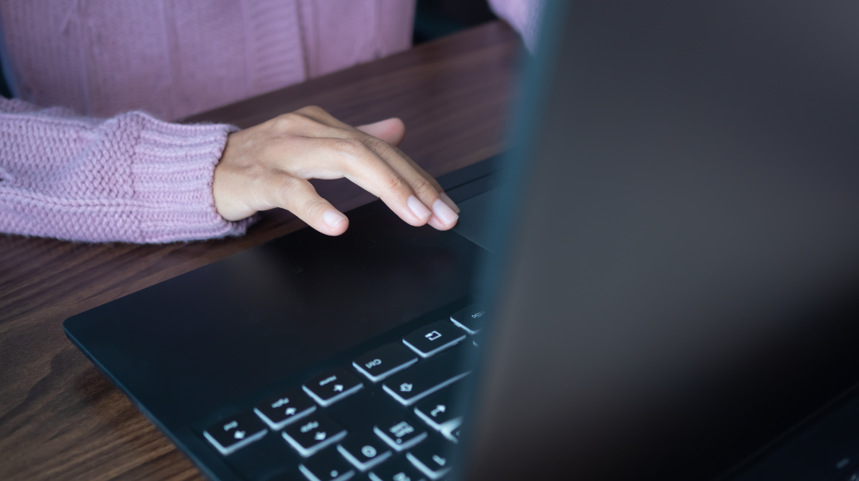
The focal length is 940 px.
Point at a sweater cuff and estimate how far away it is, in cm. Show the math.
Position in the image: (180, 181)
Endpoints: (167, 123), (192, 240)
Size in pixels = √((192 − 167)² + (240 − 123)²) = 120 px
True size ≈ 9.0 cm
Distance from the camera = focal length × true size ÷ size in pixels = 940 × 9.0 ÷ 120 = 70.5 cm
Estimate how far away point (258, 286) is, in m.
0.59
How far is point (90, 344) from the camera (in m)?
0.55
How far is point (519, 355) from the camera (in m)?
0.33
